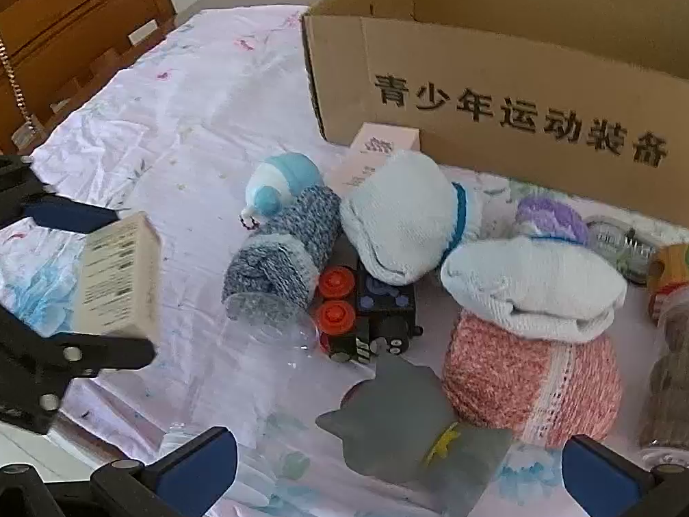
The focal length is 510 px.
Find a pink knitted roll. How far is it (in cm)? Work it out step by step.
Position in the image: (528, 375)
Edges: (442, 369), (621, 398)
Size in the image = √((621 - 442)² + (398 - 369)²) = 181 px
Real size ≈ 8.3 cm
Depth = focal length × real size / size in the image = 510 × 8.3 / 181 = 23.4 cm
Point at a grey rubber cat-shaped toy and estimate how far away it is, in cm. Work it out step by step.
Position in the image: (412, 430)
Edges: (382, 481), (444, 391)
Size in the image = √((444 - 382)² + (481 - 391)²) = 109 px
Real size ≈ 4.6 cm
Depth = focal length × real size / size in the image = 510 × 4.6 / 109 = 21.5 cm
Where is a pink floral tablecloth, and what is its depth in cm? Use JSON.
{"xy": [159, 122], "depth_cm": 39.9}
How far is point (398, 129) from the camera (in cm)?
32.3
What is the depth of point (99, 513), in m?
0.077
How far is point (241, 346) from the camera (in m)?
0.270
